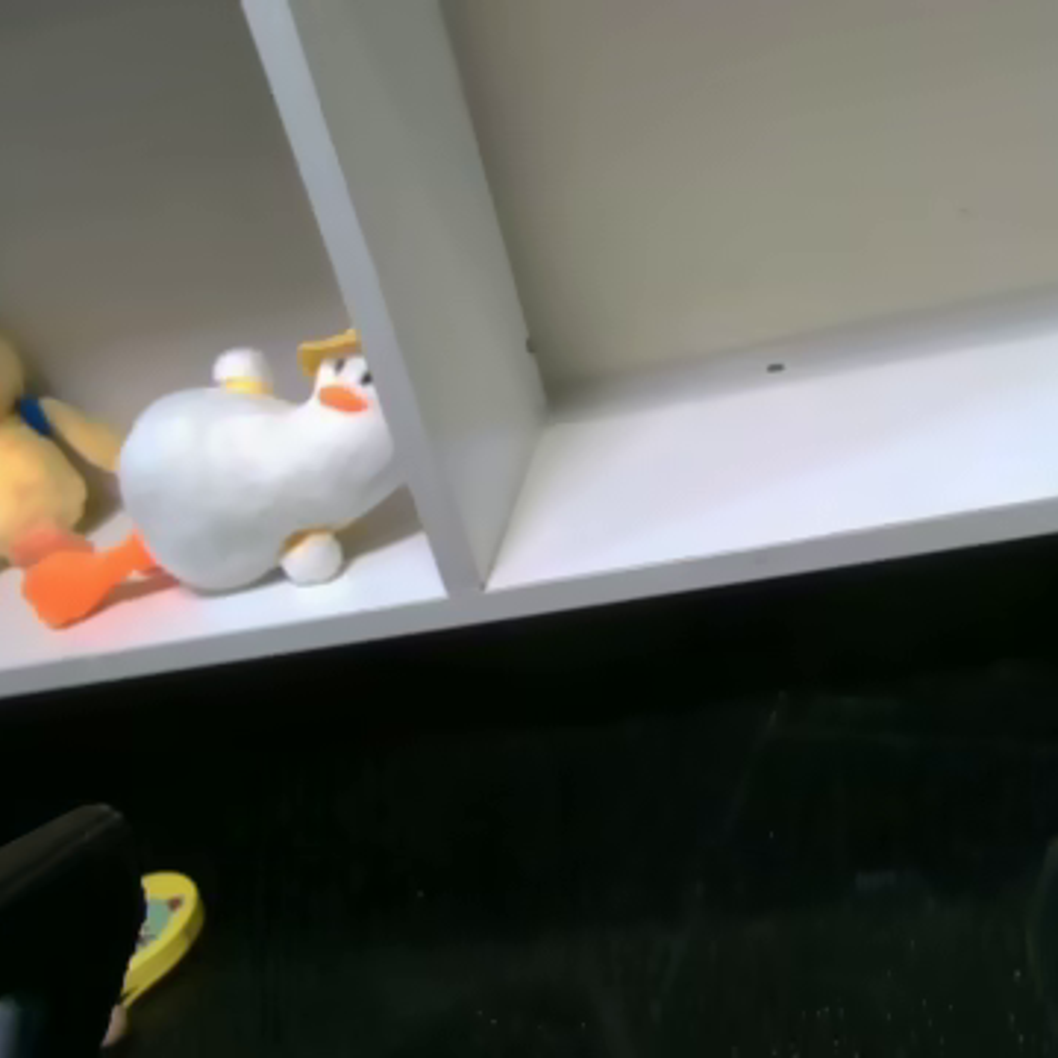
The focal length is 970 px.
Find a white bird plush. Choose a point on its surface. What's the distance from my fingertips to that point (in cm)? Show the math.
Where the fingertips would meet: at (600, 833), depth ≈ 9.9 cm
White bird plush: at (254, 471), depth ≈ 34.0 cm
Forward = object depth − fingertip depth = 34.0 − 9.9 = 24.1 cm
Right of the fingertips ≈ -12.2 cm
Down from the fingertips ≈ -5.4 cm
Distance = √(forward² + right² + down²) = √(24.1² + (-12.2)² + (-5.4)²) = 27.5 cm
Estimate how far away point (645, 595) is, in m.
0.32
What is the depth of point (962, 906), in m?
0.28
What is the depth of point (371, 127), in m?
0.30
